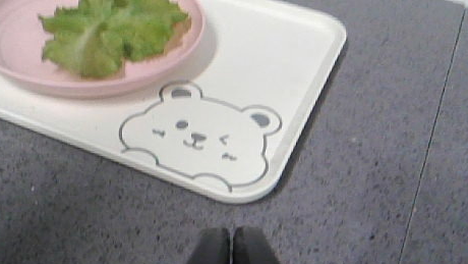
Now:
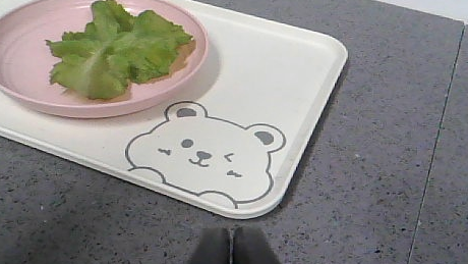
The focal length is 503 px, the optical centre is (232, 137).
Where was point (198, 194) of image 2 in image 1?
[192, 177]
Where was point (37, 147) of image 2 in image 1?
[28, 126]
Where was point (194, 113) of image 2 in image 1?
[189, 94]
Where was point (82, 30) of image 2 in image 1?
[76, 5]
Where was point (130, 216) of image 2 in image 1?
[123, 198]
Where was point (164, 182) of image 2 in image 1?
[157, 165]
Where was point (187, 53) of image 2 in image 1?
[183, 31]
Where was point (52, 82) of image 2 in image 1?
[44, 59]
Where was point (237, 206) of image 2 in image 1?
[231, 190]
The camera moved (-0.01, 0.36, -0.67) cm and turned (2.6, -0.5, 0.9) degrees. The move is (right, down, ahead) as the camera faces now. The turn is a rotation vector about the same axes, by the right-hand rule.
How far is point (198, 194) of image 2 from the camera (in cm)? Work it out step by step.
Match in image 1: (192, 177)
Lens distortion: small
Corrected for the turn = (192, 177) rotated by (-2.6, 0.5, -0.9) degrees = (197, 201)
Shift in y = 201 − 194 = 7 px, too small to triangulate
Depth by eye ≈ 35.7 cm
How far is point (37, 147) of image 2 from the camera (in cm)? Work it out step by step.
Match in image 1: (28, 126)
Lens distortion: small
Corrected for the turn = (28, 126) rotated by (-2.6, 0.5, -0.9) degrees = (33, 152)
Shift in y = 152 − 147 = 5 px, too small to triangulate
Depth by eye ≈ 37.9 cm
